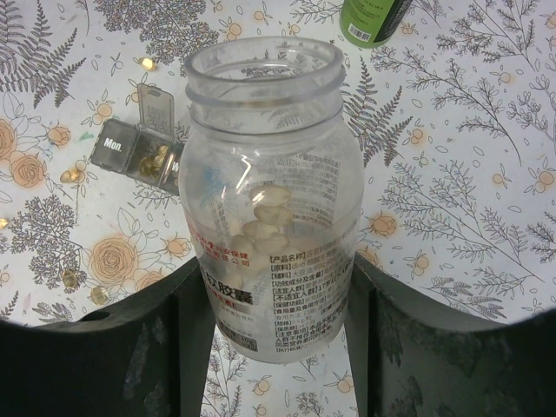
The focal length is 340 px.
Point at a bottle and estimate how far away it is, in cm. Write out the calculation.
Pixel: (369, 22)
Endpoints: (340, 23), (399, 23)
Apparent size = 399 - 340 = 59 px
Physical size ≈ 4.9 cm
Distance = focal length · physical size / apparent size = 340 · 4.9 / 59 = 28.2 cm
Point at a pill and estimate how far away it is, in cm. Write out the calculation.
Pixel: (269, 195)
Endpoints: (248, 195), (290, 195)
Apparent size = 290 - 248 = 42 px
Physical size ≈ 1.0 cm
Distance = focal length · physical size / apparent size = 340 · 1.0 / 42 = 8.1 cm
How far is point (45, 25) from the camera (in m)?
0.29
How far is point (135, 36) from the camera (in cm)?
29.4
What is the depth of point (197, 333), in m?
0.11
